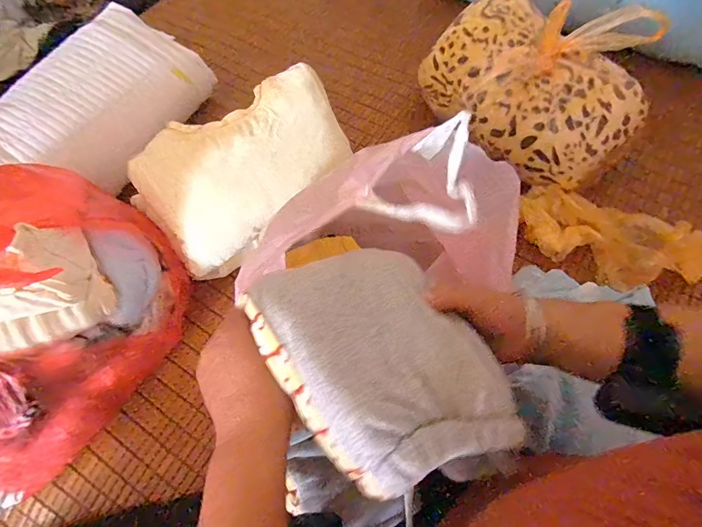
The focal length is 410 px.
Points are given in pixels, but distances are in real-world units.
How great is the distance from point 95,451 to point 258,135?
49.8cm

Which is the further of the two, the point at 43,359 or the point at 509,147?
the point at 509,147

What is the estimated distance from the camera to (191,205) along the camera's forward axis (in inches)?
21.11

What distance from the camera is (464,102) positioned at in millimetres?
681

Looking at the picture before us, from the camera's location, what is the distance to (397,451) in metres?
0.24

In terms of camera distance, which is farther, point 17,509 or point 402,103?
point 402,103

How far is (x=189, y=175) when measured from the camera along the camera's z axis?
533 millimetres

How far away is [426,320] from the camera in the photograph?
307 mm

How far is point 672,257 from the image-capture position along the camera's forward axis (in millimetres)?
596

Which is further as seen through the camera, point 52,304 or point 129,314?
point 129,314

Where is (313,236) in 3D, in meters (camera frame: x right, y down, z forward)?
(-0.033, -0.023, 0.359)

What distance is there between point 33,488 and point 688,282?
0.98 metres

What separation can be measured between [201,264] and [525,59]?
56.8 centimetres

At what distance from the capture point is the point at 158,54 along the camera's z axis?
2.459ft

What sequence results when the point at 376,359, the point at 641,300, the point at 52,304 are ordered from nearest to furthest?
the point at 376,359
the point at 52,304
the point at 641,300

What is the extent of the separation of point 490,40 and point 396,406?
24.46 inches

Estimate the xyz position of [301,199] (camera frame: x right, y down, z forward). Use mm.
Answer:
(-49, -65, 409)

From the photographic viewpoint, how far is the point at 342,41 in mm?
971

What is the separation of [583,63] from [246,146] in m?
0.51

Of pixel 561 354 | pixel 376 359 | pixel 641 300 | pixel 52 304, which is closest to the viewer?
pixel 376 359

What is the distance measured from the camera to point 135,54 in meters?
0.73

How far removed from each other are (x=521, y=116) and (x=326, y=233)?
0.43 metres

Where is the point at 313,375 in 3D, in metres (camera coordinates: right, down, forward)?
(-0.024, 0.072, 0.260)
